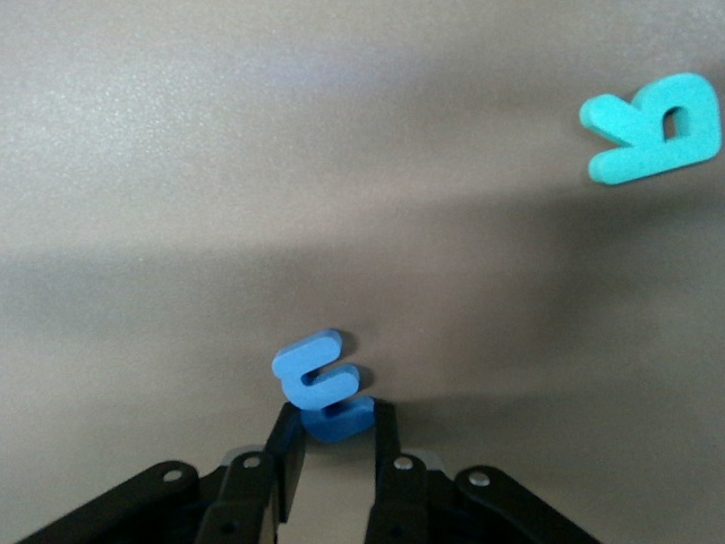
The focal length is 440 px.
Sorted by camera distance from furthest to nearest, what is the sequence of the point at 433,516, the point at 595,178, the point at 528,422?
the point at 528,422 > the point at 595,178 > the point at 433,516

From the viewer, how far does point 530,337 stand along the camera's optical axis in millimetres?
145

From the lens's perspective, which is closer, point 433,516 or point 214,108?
point 433,516

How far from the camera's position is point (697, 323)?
0.465ft

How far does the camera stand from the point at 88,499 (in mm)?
167

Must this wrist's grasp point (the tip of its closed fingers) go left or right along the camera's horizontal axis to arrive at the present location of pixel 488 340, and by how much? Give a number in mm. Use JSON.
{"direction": "right", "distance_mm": 51}

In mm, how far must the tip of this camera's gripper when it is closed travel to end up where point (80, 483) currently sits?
100

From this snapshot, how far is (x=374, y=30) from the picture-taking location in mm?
125

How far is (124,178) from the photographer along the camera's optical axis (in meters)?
0.14

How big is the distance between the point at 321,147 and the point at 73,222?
0.09 metres

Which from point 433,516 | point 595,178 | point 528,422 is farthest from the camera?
point 528,422

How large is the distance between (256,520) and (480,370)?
0.09m

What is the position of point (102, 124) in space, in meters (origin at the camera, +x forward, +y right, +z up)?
(0.135, -0.081, 0.047)

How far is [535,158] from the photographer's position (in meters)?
0.13

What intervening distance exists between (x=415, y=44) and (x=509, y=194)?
52 mm

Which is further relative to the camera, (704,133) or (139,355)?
(139,355)

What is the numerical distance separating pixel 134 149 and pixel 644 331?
0.17 metres

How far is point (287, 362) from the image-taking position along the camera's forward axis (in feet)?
0.47

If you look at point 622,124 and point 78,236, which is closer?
point 622,124

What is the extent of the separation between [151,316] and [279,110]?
0.08 meters

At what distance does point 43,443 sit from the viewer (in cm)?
16.2

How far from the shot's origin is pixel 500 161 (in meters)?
0.13

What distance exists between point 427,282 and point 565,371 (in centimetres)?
5.6

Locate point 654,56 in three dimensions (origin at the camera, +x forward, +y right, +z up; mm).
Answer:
(124, 82, 63)

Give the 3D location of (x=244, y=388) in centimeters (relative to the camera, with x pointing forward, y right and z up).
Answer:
(15.4, -4.3, -3.9)

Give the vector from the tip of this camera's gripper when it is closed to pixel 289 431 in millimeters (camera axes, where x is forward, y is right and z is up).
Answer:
(-25, -14, 13)

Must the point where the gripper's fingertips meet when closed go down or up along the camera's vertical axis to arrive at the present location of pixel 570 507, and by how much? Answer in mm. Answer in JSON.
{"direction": "down", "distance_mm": 22}
